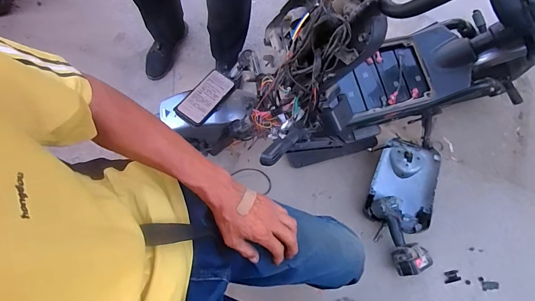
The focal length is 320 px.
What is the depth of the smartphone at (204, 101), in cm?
84.7
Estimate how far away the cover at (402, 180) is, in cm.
113.1
